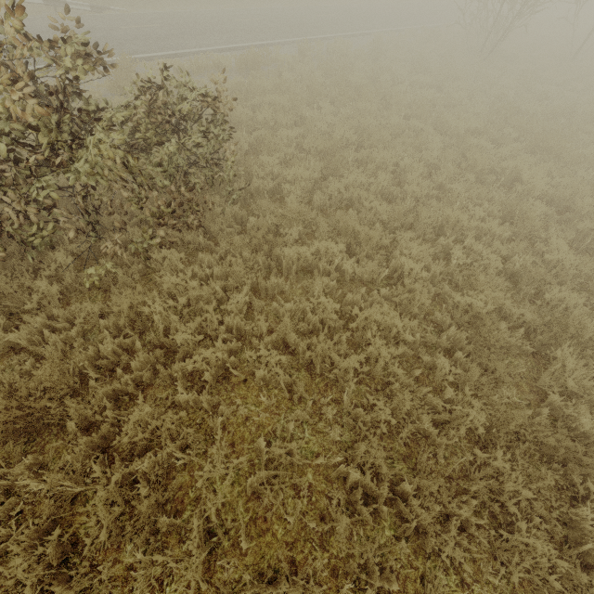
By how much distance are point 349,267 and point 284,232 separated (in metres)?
1.39

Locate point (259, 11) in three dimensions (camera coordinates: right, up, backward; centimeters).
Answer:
(-226, 1716, -1786)

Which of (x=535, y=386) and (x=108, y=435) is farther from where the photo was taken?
(x=535, y=386)

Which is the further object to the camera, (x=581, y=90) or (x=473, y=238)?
(x=581, y=90)

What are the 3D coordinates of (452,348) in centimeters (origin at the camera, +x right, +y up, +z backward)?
(234, -78, -447)

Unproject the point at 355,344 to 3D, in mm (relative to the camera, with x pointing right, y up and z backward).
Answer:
(863, -711, -4418)

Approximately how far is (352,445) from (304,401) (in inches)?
29.7

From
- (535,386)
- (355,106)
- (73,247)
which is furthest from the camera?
(355,106)

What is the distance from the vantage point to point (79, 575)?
2.64 m

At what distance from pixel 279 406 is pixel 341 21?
75.0 feet

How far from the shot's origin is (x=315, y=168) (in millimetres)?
6902

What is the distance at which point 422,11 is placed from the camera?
74.6 feet

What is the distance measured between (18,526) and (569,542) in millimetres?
5563

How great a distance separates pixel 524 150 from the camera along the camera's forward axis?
8.74 m

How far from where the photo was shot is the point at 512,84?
12055mm

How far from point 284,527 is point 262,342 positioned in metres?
2.02

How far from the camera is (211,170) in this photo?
5.34 meters

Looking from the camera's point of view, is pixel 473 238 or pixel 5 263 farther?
pixel 473 238

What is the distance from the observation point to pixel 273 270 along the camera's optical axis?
479cm

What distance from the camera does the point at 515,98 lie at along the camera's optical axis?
435 inches

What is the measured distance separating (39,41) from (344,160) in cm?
568

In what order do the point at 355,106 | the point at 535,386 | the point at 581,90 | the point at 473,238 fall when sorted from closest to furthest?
the point at 535,386 → the point at 473,238 → the point at 355,106 → the point at 581,90

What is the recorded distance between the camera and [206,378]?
3.65 metres
